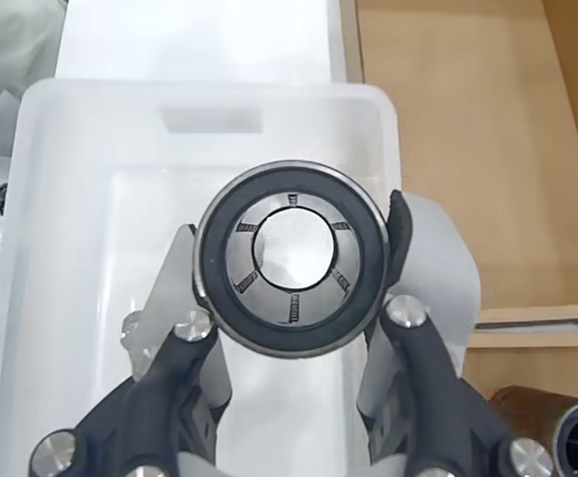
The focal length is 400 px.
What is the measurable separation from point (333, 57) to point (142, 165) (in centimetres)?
18.0

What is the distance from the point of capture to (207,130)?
0.822 ft

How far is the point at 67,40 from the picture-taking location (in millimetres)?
322

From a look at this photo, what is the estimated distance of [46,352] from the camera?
0.268m

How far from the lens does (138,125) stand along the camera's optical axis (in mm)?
246

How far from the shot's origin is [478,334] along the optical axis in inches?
8.61

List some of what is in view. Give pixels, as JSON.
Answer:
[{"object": "clear bin", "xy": [67, 122]}, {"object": "black ring-faced bearing", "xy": [291, 329]}]

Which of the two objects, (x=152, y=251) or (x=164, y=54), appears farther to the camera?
(x=164, y=54)

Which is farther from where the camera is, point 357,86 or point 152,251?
point 152,251

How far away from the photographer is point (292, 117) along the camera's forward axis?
235 millimetres

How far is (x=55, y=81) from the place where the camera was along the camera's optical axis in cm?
20.5

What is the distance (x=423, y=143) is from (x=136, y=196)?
0.227m

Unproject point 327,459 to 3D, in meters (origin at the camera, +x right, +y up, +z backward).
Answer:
(0.025, -0.146, -0.261)

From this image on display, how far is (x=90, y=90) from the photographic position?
8.23 inches

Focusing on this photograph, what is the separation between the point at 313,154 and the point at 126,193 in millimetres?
140

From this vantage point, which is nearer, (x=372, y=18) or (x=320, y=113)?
(x=320, y=113)

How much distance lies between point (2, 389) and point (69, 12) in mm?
302

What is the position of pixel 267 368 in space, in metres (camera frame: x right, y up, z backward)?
(-0.015, -0.089, -0.273)
